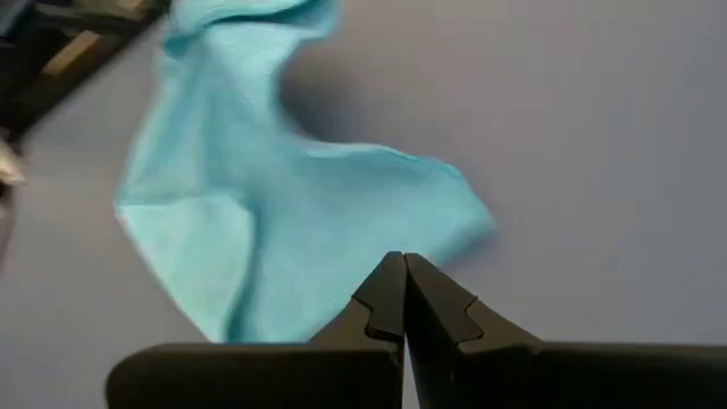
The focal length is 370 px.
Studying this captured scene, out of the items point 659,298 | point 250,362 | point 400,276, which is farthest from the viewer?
point 659,298

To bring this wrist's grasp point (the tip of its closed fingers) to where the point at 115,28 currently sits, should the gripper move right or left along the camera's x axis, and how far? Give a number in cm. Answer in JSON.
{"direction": "left", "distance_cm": 34.3}

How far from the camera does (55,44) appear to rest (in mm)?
487

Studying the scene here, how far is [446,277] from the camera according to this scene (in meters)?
0.086

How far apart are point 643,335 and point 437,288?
143mm

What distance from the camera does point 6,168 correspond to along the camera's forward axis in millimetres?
479

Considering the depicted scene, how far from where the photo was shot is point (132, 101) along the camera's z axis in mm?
457

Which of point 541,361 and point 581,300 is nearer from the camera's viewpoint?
point 541,361

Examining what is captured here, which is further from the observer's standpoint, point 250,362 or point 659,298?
point 659,298

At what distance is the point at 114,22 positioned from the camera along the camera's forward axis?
0.479 metres

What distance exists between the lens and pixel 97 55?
503mm

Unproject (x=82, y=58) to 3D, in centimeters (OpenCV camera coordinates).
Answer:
(-39.0, -20.4, 50.2)

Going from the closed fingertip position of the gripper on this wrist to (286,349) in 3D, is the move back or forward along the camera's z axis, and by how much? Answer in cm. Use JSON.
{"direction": "back", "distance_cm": 7.4}

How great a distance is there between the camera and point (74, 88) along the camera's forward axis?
52.4cm

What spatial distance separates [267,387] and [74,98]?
0.681 metres

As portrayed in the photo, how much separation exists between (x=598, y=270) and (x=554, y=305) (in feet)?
0.091

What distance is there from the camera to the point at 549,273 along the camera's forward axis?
19.7 centimetres

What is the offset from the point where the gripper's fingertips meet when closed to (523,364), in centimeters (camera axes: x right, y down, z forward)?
(0.7, -0.1, -6.9)

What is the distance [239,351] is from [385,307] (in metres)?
0.039

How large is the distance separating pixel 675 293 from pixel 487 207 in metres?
0.100

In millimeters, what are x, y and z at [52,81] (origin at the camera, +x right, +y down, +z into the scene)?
(-439, -176, 512)

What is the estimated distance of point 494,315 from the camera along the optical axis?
67 mm

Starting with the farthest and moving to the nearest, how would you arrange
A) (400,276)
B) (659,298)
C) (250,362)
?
1. (659,298)
2. (400,276)
3. (250,362)

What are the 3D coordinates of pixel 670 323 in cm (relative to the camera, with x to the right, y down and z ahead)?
(13.6, 5.2, 16.1)

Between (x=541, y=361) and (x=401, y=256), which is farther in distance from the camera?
(x=401, y=256)

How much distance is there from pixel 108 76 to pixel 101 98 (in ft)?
0.118

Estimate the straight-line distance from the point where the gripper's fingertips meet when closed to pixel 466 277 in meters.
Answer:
0.122
